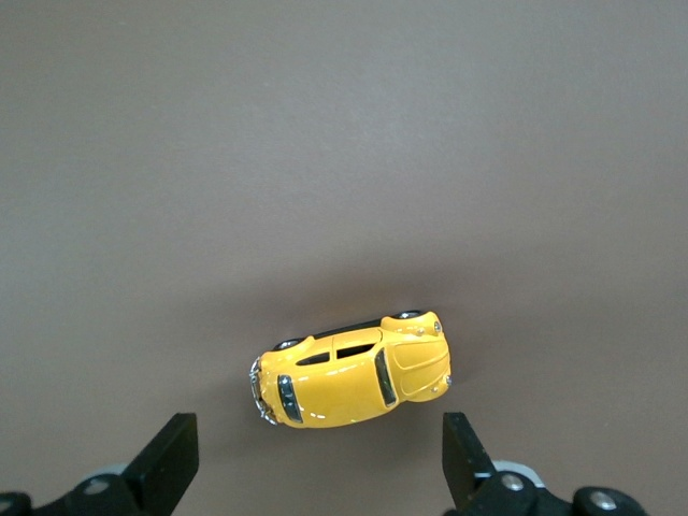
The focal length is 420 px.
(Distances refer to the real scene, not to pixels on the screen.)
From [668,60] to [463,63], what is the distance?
0.108 m

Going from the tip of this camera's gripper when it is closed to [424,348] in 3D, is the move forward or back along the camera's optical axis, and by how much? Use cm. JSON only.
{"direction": "forward", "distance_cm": 5.1}

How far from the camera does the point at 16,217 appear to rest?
228 millimetres

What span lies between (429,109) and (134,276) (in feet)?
0.611

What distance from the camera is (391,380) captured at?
0.212 metres

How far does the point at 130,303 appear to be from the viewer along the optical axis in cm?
23.5

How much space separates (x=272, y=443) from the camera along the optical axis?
24.5 centimetres

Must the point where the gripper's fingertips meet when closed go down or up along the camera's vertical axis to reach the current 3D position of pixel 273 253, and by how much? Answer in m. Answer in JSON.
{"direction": "up", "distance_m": 0.068}

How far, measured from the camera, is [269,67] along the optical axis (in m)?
0.219

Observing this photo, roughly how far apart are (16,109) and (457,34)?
0.238 metres

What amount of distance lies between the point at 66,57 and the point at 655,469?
40.6 centimetres

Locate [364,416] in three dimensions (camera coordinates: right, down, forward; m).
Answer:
(0.009, 0.078, 0.210)

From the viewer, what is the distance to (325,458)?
0.809 ft

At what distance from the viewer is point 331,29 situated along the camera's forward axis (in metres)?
0.216

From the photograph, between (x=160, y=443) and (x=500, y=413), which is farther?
(x=500, y=413)

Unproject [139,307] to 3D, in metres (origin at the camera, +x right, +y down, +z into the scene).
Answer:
(-0.118, 0.026, 0.235)

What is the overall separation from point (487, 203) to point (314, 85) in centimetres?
11.3

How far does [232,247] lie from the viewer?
0.231 m

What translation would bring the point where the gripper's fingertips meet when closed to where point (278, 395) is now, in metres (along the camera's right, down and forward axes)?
(-0.025, 0.006, 0.050)

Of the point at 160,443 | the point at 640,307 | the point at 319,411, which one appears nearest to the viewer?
the point at 160,443

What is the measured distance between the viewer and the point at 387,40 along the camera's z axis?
217 mm

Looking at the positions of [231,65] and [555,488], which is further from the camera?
[555,488]

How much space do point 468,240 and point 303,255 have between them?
9.1 centimetres

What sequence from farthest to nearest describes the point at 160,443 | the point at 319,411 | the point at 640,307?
the point at 640,307, the point at 319,411, the point at 160,443

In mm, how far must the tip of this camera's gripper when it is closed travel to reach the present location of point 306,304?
81

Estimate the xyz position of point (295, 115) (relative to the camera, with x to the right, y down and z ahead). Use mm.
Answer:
(-28, -78, 222)
